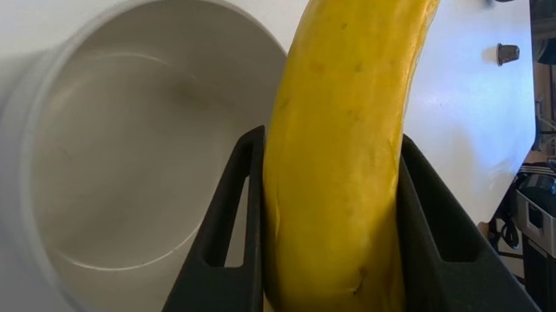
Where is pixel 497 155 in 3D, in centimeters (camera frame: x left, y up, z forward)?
(-33.9, 0.1, 60.6)

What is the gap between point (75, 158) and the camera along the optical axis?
0.16 meters

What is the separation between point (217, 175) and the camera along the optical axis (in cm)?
20.5

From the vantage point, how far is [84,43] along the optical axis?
0.15 m

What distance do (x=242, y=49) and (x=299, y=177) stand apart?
0.10 m

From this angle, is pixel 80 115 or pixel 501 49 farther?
pixel 501 49

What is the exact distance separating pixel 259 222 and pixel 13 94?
0.371 feet

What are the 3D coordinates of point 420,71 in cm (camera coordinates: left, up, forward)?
(-14.1, 8.4, 38.9)

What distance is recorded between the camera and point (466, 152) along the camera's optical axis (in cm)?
50.0

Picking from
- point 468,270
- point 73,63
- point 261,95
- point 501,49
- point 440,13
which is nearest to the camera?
point 468,270

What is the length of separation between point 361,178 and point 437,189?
22mm

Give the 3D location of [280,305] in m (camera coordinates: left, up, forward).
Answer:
(-0.001, -0.032, 0.086)

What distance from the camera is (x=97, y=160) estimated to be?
0.17 metres

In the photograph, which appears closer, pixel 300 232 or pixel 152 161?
pixel 300 232

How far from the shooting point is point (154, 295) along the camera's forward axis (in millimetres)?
168

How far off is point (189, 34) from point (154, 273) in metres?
0.10

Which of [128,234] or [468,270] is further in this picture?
[128,234]

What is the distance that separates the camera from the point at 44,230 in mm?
151

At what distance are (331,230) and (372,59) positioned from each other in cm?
3.6

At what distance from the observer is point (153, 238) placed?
18.4cm

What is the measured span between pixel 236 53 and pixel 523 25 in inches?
27.76

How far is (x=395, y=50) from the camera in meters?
0.08

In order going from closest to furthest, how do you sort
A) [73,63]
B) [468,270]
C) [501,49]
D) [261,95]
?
[468,270], [73,63], [261,95], [501,49]
